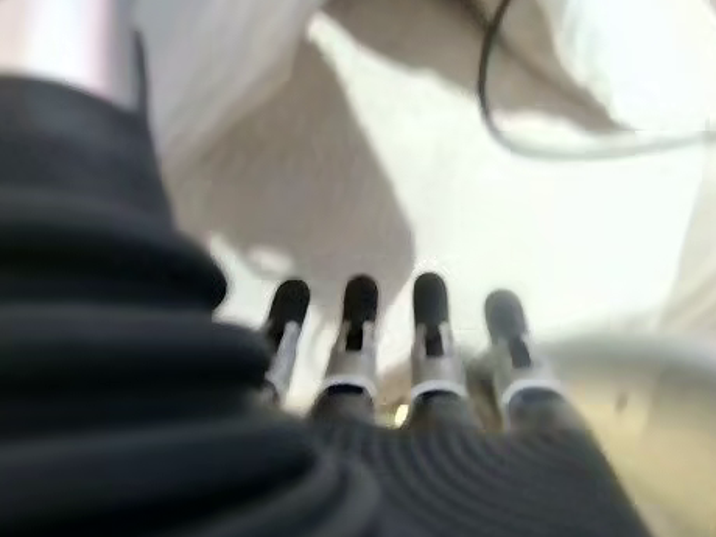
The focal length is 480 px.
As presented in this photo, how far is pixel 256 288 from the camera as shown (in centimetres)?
32.4

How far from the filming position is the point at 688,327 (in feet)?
2.092

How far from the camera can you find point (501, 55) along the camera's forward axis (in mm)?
392

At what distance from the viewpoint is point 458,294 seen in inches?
17.43

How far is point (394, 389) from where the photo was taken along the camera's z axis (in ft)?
1.430

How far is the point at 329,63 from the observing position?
11.72 inches

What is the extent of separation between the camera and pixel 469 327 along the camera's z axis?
1.496ft

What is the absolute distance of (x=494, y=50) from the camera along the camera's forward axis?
0.385 meters

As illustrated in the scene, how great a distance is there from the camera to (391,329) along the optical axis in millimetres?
405
